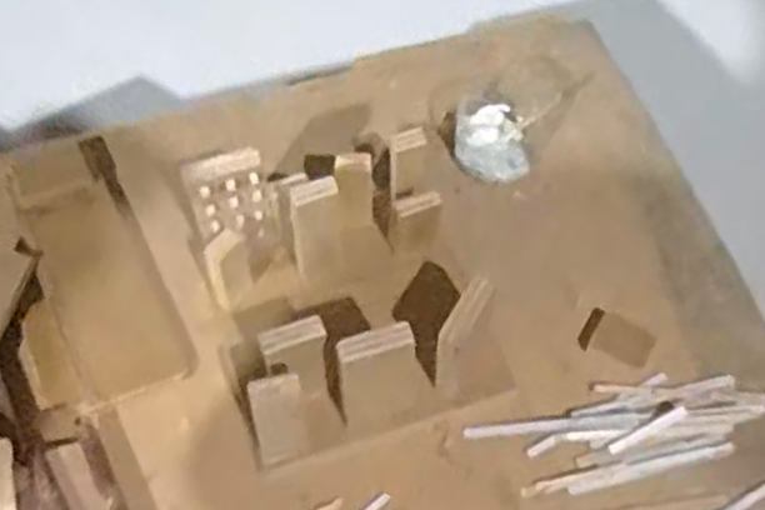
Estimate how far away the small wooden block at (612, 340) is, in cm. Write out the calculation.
Opposite edges: (583, 325), (651, 350)
True size ≈ 4.9 cm
Size in pixels = √((651 - 583)² + (350 - 325)²) = 72 px
Focal length ≈ 880 px
Depth = focal length · true size / size in pixels = 880 · 4.9 / 72 = 59.9 cm
